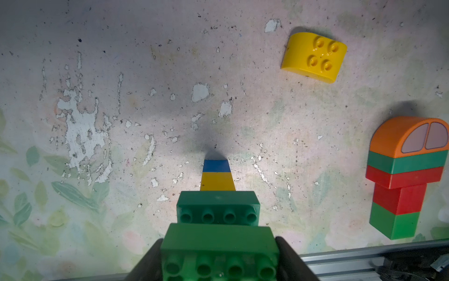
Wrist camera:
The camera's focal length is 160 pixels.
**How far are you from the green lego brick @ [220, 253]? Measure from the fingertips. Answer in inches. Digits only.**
1.1

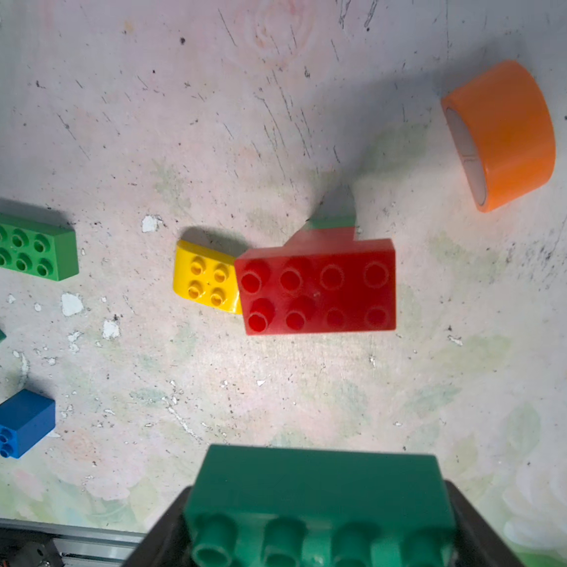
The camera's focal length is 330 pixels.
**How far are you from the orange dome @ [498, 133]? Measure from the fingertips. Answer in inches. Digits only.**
6.6

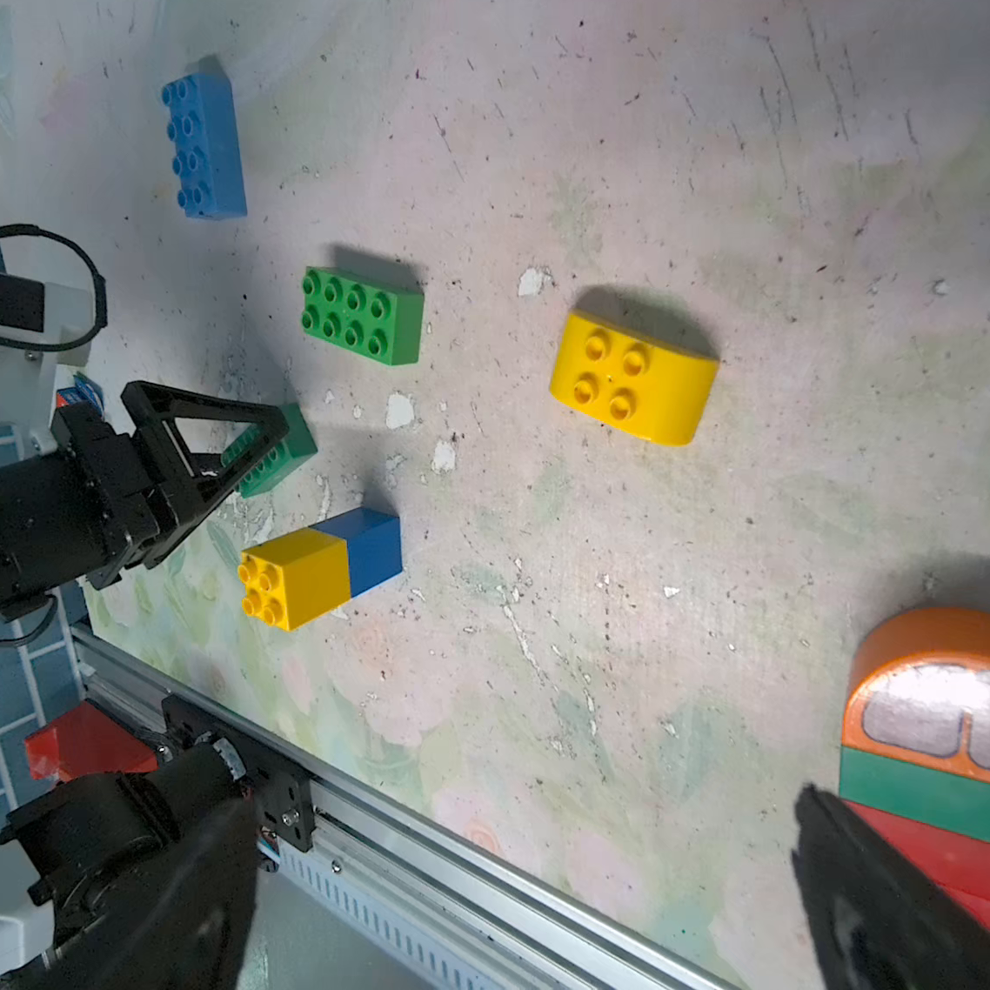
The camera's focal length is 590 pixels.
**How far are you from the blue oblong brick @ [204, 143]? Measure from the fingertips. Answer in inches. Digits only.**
14.3

